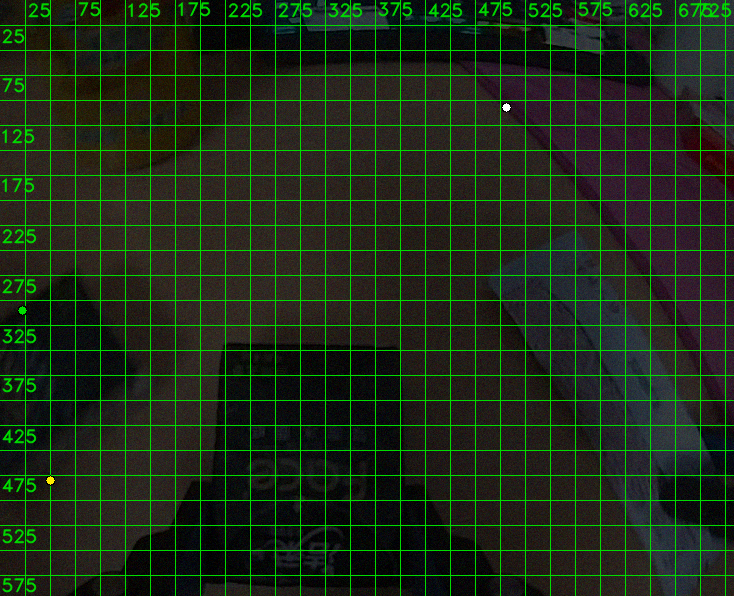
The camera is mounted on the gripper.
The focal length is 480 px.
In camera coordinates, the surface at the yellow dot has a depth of 112mm.
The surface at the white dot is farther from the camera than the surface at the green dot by 130mm.
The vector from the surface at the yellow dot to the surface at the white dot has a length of 271mm.
